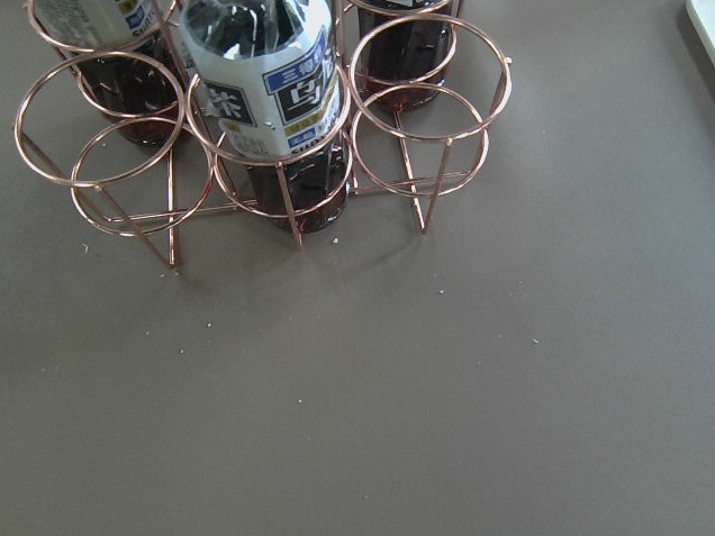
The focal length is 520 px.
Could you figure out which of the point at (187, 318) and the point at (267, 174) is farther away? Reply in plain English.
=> Farther: the point at (187, 318)
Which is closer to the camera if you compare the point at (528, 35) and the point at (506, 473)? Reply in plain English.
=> The closer one is the point at (506, 473).
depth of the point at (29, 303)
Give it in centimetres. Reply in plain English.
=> Its depth is about 34.9cm.
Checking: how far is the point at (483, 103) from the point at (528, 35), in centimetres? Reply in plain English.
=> Around 7.9cm, point to point.
